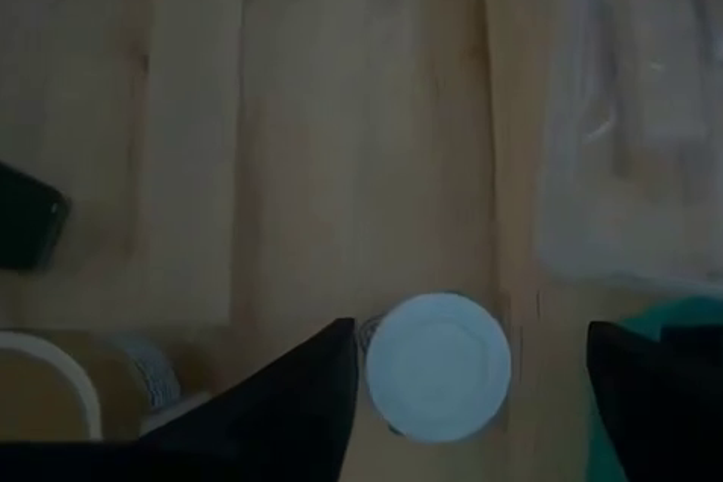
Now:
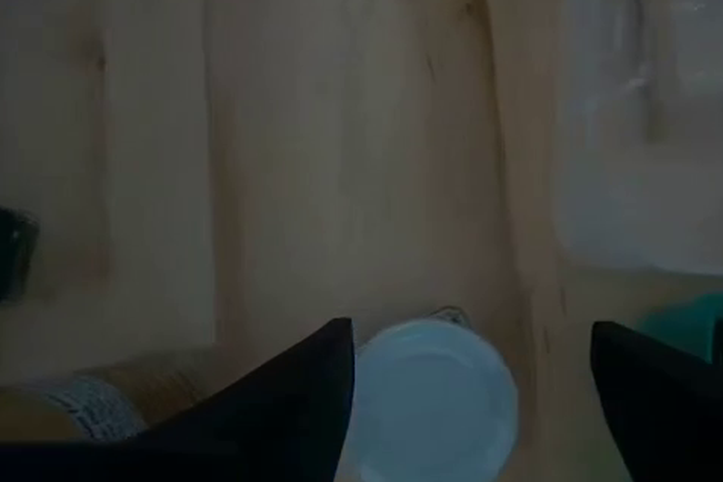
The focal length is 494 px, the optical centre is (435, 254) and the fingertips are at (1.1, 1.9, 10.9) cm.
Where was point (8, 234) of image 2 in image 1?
[49, 205]
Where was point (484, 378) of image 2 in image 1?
[483, 347]
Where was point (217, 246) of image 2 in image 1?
[236, 234]
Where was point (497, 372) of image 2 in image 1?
[497, 342]
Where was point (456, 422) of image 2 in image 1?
[462, 376]
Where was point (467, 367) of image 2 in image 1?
[469, 337]
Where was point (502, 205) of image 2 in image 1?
[491, 218]
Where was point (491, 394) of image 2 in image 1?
[488, 361]
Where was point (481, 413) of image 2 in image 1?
[482, 369]
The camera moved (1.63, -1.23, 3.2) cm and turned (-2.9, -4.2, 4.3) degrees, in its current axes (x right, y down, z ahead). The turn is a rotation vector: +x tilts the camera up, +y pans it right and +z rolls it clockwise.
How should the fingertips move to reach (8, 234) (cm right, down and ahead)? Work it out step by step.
In image 1: (49, 205)
Lens distortion: small
Corrected for the turn = (49, 205) rotated by (2.9, 4.2, -4.3) degrees = (99, 209)
Disparity in x = 99 - 8 = 91 px
Pixels from centre = 99 - 435 = -336 px
Depth = (focal length * move right - pixels from centre * move ahead) / disparity = (494 * 1.63 - (-336) * 3.2) / 91 = (805.22 - (-1075.2)) / 91 = 1880.42 / 91 = 20.7 cm
Right of the camera: about -18.2 cm
Down from the camera: about -0.9 cm
Offset = (right, down, depth) - fingertips = (-18.2, -0.9, 20.7) - (1.1, 1.9, 10.9) = (-19.3, -2.8, 9.8) cm
Between the fingers? no
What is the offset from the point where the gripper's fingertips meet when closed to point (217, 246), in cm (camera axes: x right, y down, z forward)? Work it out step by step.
In image 1: (236, 234)
Lens distortion: small
Corrected for the turn = (236, 234) rotated by (2.9, 4.2, -4.3) degrees = (275, 223)
Disparity in x = 275 - 217 = 58 px
Pixels from centre = 275 - 435 = -160 px
Depth = (focal length * move right - pixels from centre * move ahead) / disparity = (494 * 1.63 - (-160) * 3.2) / 58 = (805.22 - (-512)) / 58 = 1317.22 / 58 = 22.7 cm
Right of the camera = (x - centre x) * depth / focal length = (217 - 435) * 22.7 / 494 = -10.0 cm
Down from the camera = (y - centre y) * depth / focal length = (246 - 254) * 22.7 / 494 = -0.4 cm
Offset = (right, down, depth) - fingertips = (-10.0, -0.4, 22.7) - (1.1, 1.9, 10.9) = (-11.1, -2.3, 11.8) cm
Between the fingers? no
